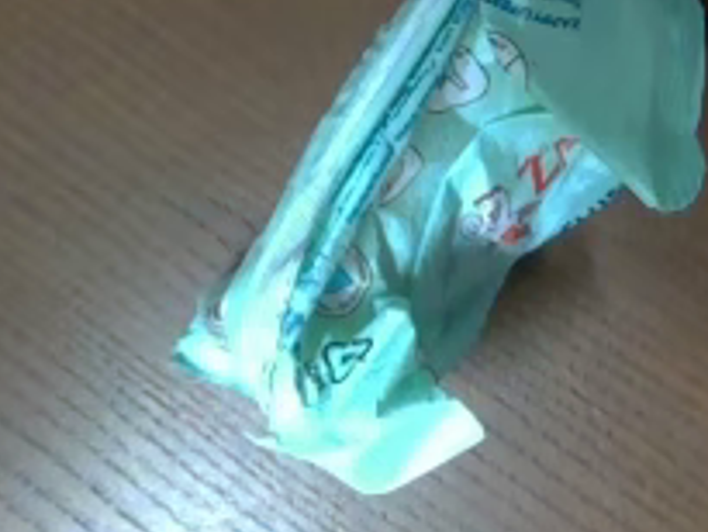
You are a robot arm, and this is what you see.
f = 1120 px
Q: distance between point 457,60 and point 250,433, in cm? ~9.8 centimeters
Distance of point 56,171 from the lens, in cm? ~23.3 centimeters
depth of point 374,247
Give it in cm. ~18.0 centimeters
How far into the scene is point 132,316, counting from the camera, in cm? ~23.4 centimeters
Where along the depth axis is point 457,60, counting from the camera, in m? ~0.170 meters
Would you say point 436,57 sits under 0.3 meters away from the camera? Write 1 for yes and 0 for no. 1
